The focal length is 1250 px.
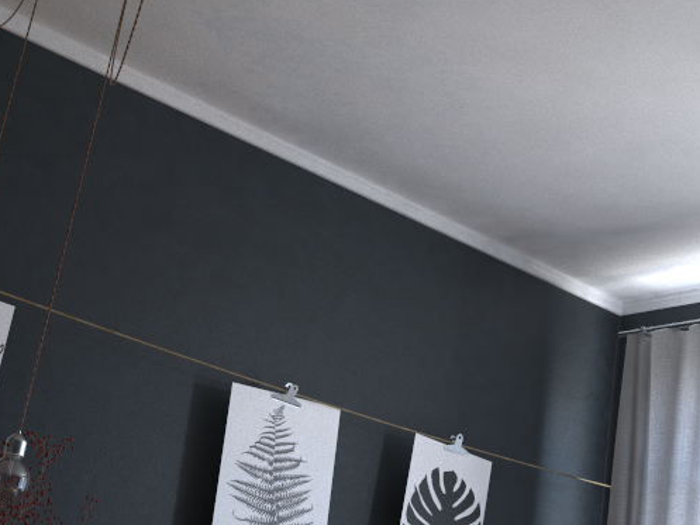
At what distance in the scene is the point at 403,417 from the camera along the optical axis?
4.74m

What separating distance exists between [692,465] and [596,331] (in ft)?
2.80

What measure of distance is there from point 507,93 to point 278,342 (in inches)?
47.3

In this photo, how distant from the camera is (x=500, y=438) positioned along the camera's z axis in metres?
5.05

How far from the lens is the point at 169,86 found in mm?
4288

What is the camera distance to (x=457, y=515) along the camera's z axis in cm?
468

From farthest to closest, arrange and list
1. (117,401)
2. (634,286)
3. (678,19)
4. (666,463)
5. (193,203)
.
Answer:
(634,286), (666,463), (193,203), (117,401), (678,19)

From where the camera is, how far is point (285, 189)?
457 centimetres

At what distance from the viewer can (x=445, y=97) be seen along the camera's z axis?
4.07m

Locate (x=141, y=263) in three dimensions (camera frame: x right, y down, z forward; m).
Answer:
(-0.69, 0.00, 4.13)

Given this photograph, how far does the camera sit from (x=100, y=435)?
3931mm

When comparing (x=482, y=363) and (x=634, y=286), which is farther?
(x=634, y=286)

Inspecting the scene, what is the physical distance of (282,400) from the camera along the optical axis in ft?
14.0

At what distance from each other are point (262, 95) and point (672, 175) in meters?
1.44

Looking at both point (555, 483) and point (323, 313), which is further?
point (555, 483)

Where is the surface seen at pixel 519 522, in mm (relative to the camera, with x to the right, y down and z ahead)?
(677, 1046, 5032)

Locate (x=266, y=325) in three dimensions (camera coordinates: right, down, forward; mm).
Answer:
(-295, 225, 4414)

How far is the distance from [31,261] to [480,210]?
1827 millimetres

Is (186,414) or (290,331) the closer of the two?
(186,414)

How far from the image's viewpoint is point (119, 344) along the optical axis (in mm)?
4027

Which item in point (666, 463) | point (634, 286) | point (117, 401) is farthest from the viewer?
point (634, 286)

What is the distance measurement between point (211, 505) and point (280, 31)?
5.16 ft

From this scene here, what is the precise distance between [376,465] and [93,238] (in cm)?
138
